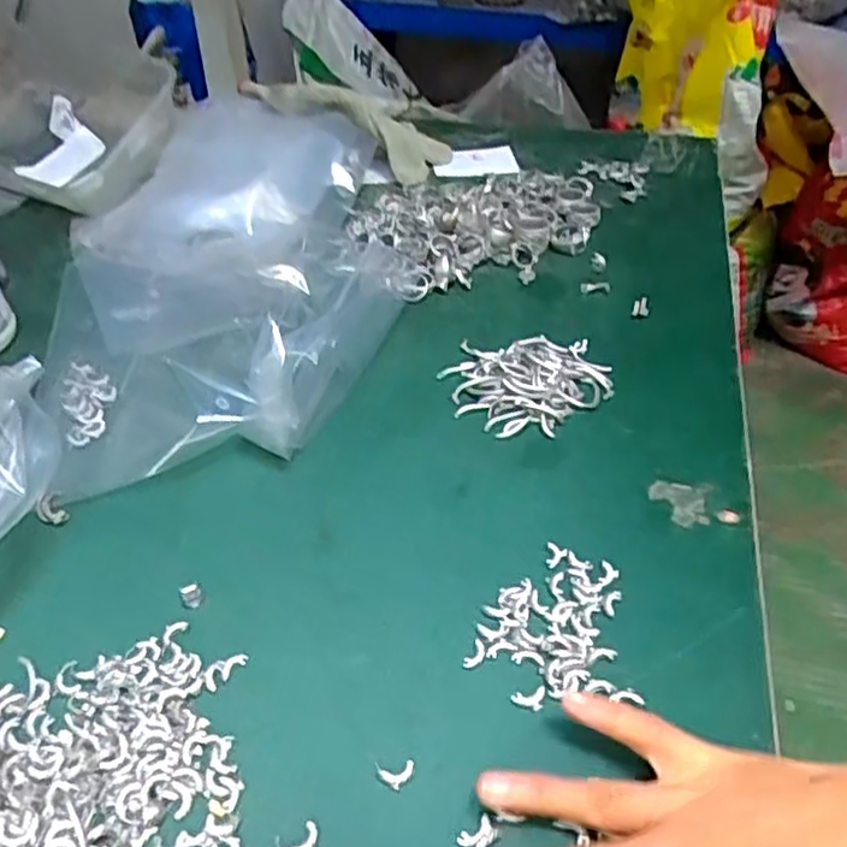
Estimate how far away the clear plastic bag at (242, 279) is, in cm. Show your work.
Edges: (363, 133), (54, 495)
Actual size: about 33.9 cm
Apparent size = sqrt((363 - 54)^2 + (495 - 133)^2) = 476 px
Focal length: about 800 px
Distance from the camera = focal length * actual size / apparent size = 800 * 33.9 / 476 = 57.0 cm
